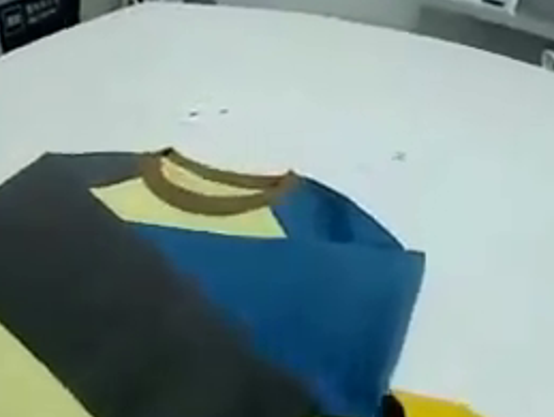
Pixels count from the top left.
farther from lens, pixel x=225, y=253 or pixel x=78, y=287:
pixel x=225, y=253
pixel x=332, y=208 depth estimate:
35 cm
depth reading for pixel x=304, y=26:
87 cm
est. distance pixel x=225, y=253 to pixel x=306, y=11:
250 cm
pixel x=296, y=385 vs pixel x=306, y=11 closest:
pixel x=296, y=385
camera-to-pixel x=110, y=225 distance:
32 cm
